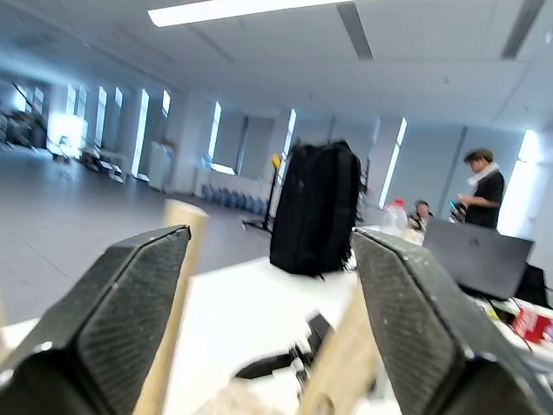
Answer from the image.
I'd like the distance from the camera to the point at (165, 248). (in inches) Digits only.
3.2
camera to the point at (339, 208) distance pls
(in inches) Digits only.
32.4
Which is further into the scene, the point at (479, 246) or the point at (124, 331)?
point at (479, 246)
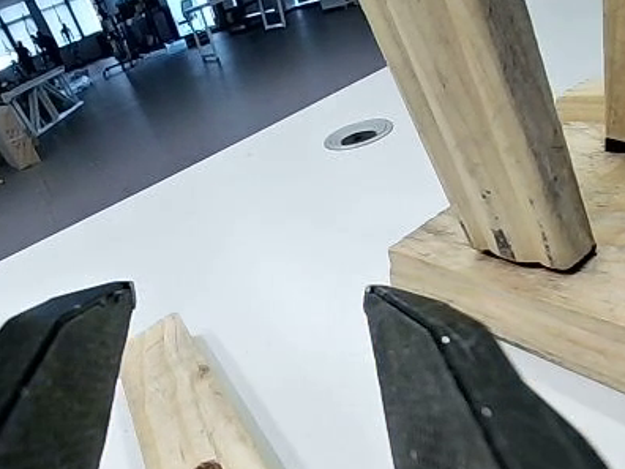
I'd like the distance from the camera to the point at (280, 172). (in inches) Digits only.
15.5
camera to the point at (591, 461) distance pls
(in inches) Digits only.
2.2
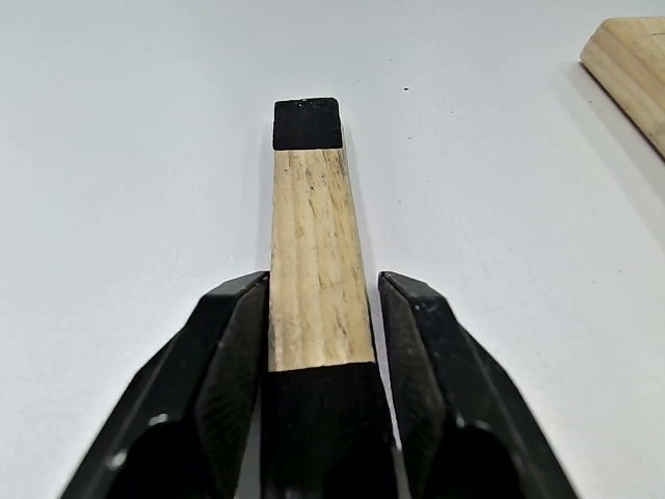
I'd like the distance from the camera to the point at (589, 178). (in inches) Digits only.
4.9
camera to the loose crossbar at pixel (312, 251) distance pls
(in inches) Digits only.
3.7
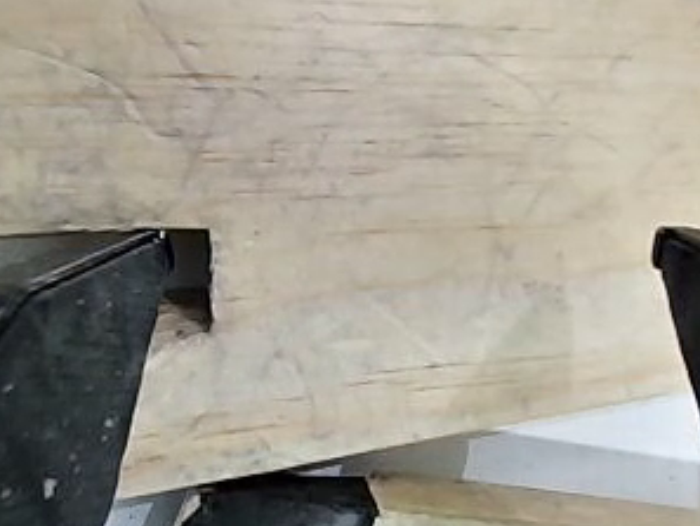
I'd like the distance from the camera to the board at pixel (378, 22). (in inches) Digits only.
4.1
camera to the point at (557, 392) distance pls
(in inches) Digits only.
4.3
